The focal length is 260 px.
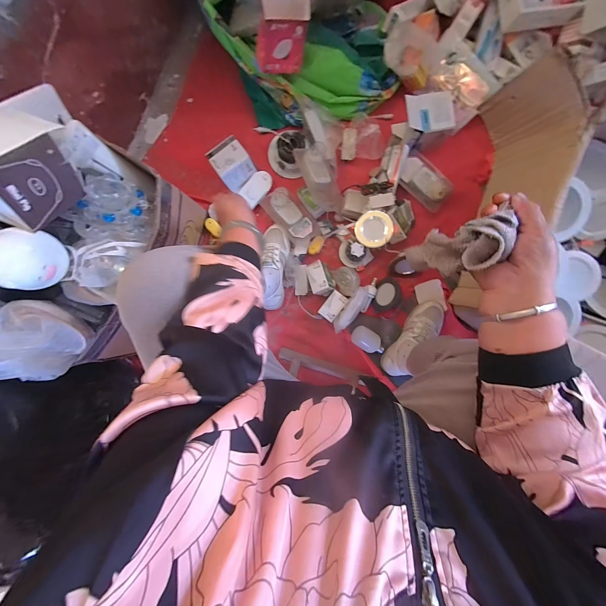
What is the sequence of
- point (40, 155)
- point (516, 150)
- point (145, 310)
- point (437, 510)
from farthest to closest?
point (516, 150)
point (40, 155)
point (145, 310)
point (437, 510)

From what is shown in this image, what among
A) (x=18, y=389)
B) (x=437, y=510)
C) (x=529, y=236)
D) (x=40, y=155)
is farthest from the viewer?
(x=18, y=389)

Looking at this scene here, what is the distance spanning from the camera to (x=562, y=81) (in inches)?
16.73

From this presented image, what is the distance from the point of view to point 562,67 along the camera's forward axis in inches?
16.46

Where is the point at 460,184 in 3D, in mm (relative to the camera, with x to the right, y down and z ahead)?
(479, -360, 793)

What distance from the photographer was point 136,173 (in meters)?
0.565

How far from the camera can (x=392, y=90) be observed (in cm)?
73.5

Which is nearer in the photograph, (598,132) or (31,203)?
(31,203)

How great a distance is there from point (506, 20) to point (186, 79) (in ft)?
2.874

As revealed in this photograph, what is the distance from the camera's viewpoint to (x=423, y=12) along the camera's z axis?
0.668 meters

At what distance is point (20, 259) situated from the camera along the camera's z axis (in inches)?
14.91

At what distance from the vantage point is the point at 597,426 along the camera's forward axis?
0.241m

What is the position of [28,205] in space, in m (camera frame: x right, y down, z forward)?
(-0.403, -0.142, 0.382)

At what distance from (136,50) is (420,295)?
1008 mm

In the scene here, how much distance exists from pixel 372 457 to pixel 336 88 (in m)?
0.855

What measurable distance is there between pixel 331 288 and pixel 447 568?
2.002ft

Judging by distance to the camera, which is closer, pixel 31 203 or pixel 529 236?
pixel 529 236

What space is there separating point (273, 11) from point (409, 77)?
1.293 feet

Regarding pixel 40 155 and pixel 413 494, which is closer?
pixel 413 494

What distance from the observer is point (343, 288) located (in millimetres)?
755

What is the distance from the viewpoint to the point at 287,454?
20.0 cm

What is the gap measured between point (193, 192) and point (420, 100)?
0.670 meters

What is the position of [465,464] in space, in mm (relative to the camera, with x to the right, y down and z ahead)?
(147, 145, 235)
